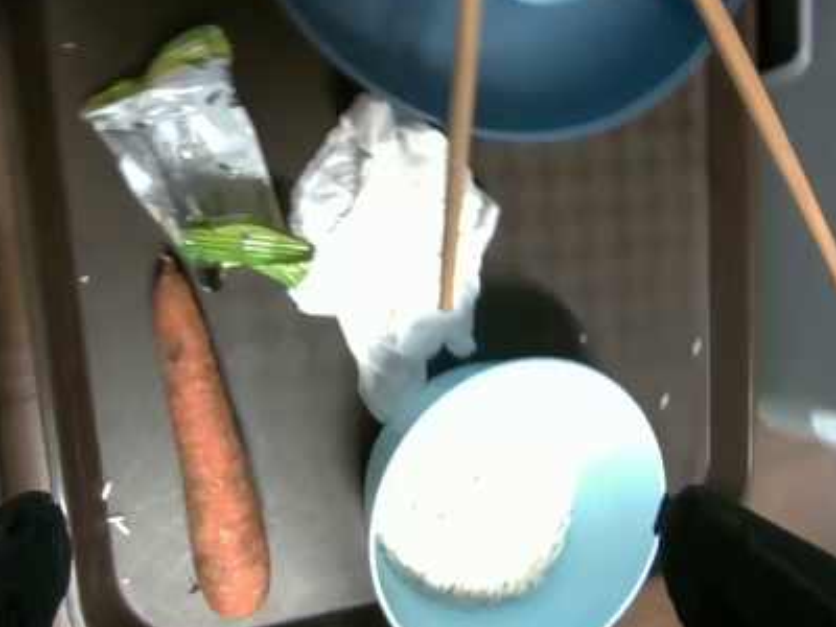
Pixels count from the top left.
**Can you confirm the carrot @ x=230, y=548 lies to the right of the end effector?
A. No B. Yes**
A

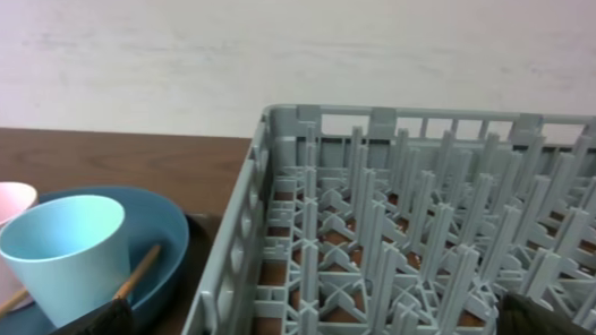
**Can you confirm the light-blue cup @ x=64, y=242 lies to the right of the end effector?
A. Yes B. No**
B

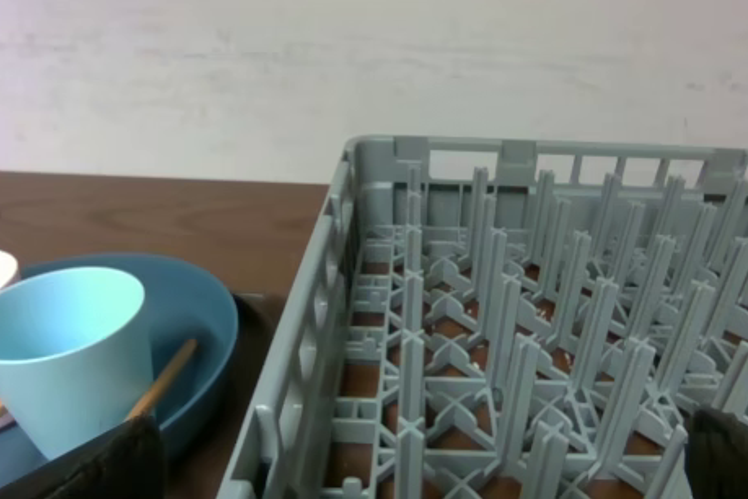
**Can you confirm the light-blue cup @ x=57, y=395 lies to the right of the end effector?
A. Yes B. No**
B

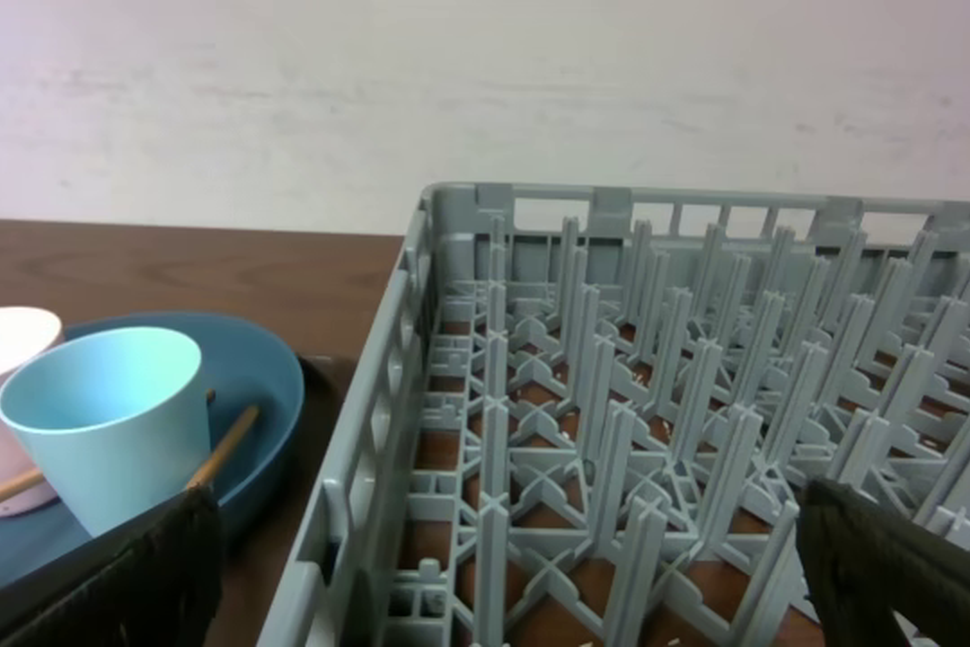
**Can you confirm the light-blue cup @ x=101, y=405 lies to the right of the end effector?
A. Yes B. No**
B

